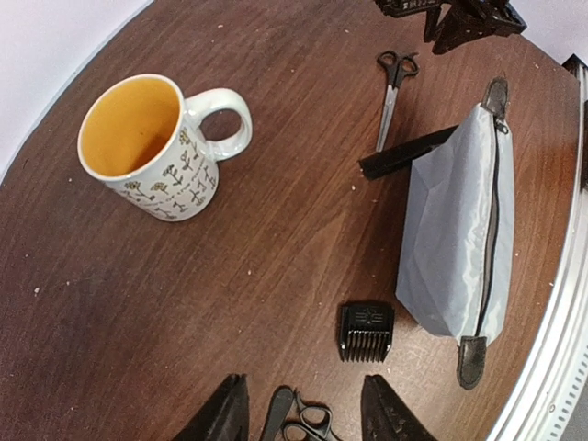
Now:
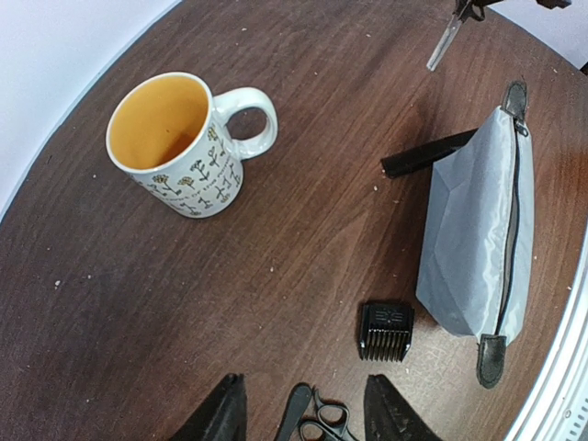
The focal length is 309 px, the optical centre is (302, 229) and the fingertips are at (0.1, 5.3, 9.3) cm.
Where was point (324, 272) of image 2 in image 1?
[302, 274]
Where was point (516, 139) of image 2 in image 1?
[496, 137]
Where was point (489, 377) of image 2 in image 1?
[470, 379]
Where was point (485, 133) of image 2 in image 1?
[465, 131]
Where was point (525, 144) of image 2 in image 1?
[505, 142]
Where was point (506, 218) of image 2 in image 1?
[486, 217]
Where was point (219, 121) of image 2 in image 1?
[191, 124]
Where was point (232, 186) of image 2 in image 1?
[208, 188]
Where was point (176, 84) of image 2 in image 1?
[148, 87]
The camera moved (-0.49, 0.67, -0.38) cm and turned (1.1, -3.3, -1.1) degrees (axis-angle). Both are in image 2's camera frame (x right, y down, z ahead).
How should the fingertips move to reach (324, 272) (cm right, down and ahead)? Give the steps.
In image 1: (302, 274)
Lens distortion: small
With the camera's turn undone = (302, 274) rotated by (-1.1, 3.3, 1.1) degrees = (319, 280)
Parallax in y = 280 - 272 = 8 px, too small to triangulate
Estimated depth ≈ 28.6 cm
Right of the camera = (x - centre x) × depth / focal length = (324 - 302) × 28.6 / 309 = 2.0 cm
Down from the camera = (y - centre y) × depth / focal length = (272 - 229) × 28.6 / 309 = 4.0 cm
Offset = (right, down, depth) - fingertips = (2.0, 4.0, 28.6) - (0.1, 5.3, 9.3) = (1.9, -1.3, 19.3) cm
Between the fingers? no
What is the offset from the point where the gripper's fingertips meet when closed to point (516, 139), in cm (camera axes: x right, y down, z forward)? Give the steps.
In image 1: (496, 137)
Lens distortion: too large to triangulate
Estimated depth ≈ 20.8 cm
Right of the camera ≈ 17.8 cm
Down from the camera ≈ -7.5 cm
Offset = (right, down, depth) - fingertips = (17.8, -7.5, 20.8) - (0.1, 5.3, 9.3) = (17.7, -12.8, 11.5) cm
Between the fingers? no
